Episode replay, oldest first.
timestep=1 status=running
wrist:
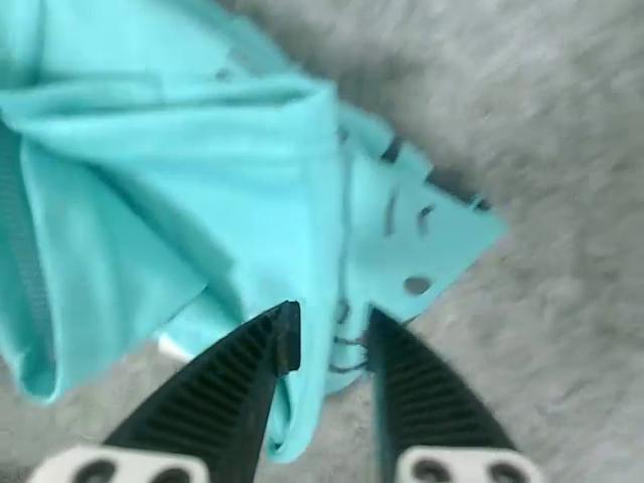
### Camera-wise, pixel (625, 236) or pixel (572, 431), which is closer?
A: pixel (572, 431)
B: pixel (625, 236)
B

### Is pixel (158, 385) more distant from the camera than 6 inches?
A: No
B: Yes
B

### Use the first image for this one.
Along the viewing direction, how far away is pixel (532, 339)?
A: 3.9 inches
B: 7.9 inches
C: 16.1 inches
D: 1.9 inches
B

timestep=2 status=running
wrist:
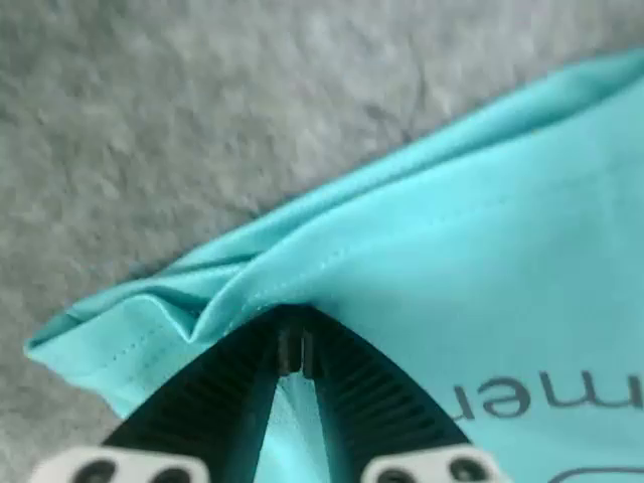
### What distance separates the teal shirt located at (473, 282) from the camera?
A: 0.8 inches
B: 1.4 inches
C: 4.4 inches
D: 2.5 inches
C

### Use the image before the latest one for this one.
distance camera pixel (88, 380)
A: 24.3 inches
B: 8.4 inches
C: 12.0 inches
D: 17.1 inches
B

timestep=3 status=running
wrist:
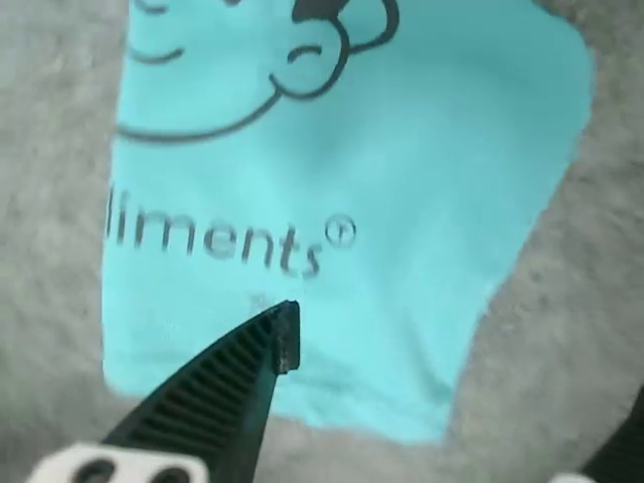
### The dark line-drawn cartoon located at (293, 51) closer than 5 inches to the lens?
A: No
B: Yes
A

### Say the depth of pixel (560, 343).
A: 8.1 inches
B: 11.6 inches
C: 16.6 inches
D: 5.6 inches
A

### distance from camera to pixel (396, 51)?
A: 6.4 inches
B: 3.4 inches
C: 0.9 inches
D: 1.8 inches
A

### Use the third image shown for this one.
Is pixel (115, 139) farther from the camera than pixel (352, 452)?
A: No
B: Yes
A

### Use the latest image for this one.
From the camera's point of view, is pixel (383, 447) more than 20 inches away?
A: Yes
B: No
B

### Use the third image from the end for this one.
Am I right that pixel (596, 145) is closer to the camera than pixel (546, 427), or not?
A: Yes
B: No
A

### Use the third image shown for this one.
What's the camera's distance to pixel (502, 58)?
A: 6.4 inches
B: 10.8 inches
A

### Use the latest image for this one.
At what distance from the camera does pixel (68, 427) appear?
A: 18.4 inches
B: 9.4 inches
B

